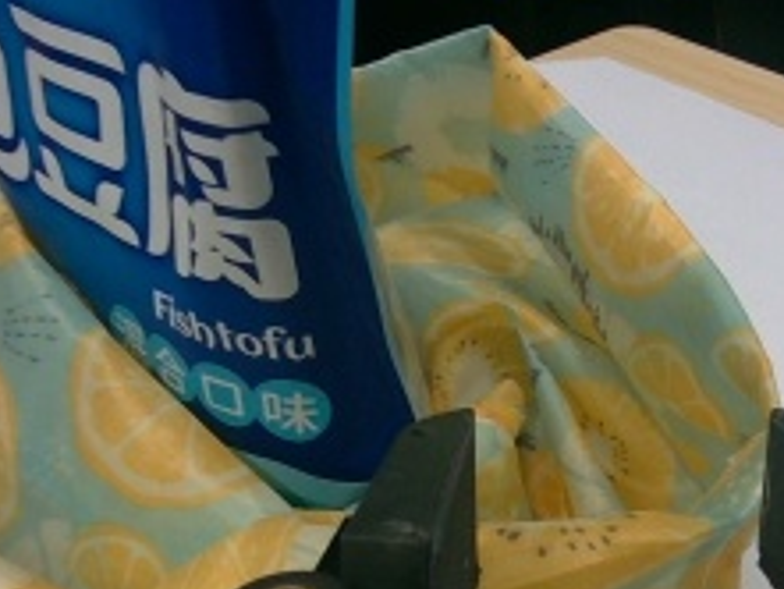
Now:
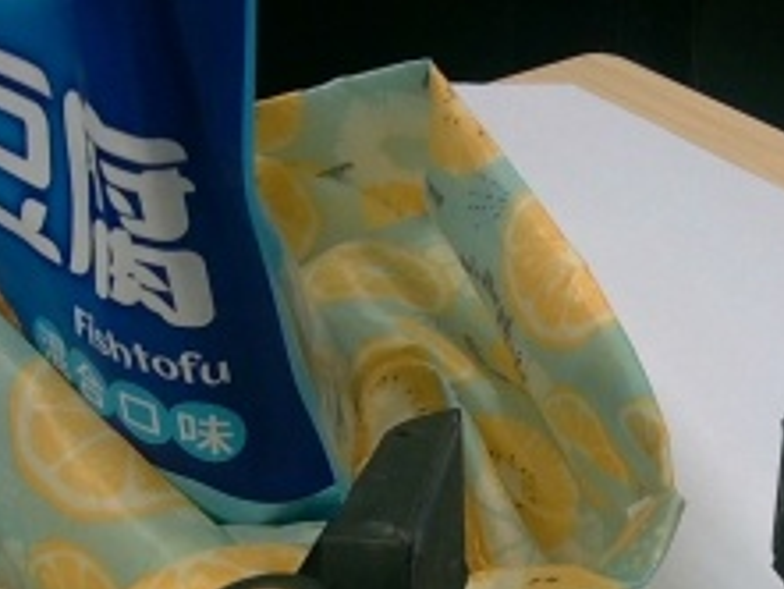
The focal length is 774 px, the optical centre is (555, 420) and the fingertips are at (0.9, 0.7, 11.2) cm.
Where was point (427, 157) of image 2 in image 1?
[489, 124]
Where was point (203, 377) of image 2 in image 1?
[288, 353]
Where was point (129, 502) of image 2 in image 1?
[195, 487]
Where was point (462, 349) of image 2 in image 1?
[542, 311]
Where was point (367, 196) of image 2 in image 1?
[429, 179]
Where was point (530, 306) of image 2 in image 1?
[606, 255]
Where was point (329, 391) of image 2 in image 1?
[409, 360]
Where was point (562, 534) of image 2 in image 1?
[659, 507]
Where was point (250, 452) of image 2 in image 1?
[335, 429]
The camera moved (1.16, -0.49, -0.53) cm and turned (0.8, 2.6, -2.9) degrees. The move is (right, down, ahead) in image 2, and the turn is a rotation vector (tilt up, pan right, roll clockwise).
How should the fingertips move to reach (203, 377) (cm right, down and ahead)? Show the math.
Match in image 1: (288, 353)
Lens distortion: small
Corrected for the turn = (288, 353) rotated by (-0.8, -2.6, 2.9) degrees = (252, 348)
Disparity in x = 252 − 203 = 49 px
Pixels from centre = 252 − 555 = -303 px
Depth = (focal length × move right − pixels from centre × move ahead) ÷ disparity = (774 × 1.16 − (-303) × (-0.53)) ÷ 49 = (897.84 − 160.59) ÷ 49 = 737.25 ÷ 49 = 15.0 cm
Right of the camera = (x − centre x) × depth ÷ focal length = (203 − 555) × 15.0 ÷ 774 = -6.8 cm
Down from the camera = (y − centre y) × depth ÷ focal length = (377 − 420) × 15.0 ÷ 774 = -0.8 cm
Offset = (right, down, depth) − fingertips = (-6.8, -0.8, 15.0) − (0.9, 0.7, 11.2) = (-7.7, -1.5, 3.8) cm
Between the fingers? no
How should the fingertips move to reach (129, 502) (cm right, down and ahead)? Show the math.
Match in image 1: (195, 487)
Lens distortion: small
Corrected for the turn = (195, 487) rotated by (-0.8, -2.6, 2.9) degrees = (148, 480)
Disparity in y = 480 − 502 = -22 px
Pixels from centre = 480 − 420 = 60 px
Depth = (focal length × move down − pixels from centre × move ahead) ÷ disparity = (774 × (-0.49) − 60 × (-0.53)) ÷ (-22) = (-379.26 − (-31.8)) ÷ (-22) = -347.46 ÷ (-22) = 15.8 cm
Right of the camera = (x − centre x) × depth ÷ focal length = (129 − 555) × 15.8 ÷ 774 = -8.7 cm
Down from the camera = (y − centre y) × depth ÷ focal length = (502 − 420) × 15.8 ÷ 774 = 1.7 cm
Offset = (right, down, depth) − fingertips = (-8.7, 1.7, 15.8) − (0.9, 0.7, 11.2) = (-9.6, 1.0, 4.6) cm
Between the fingers? no
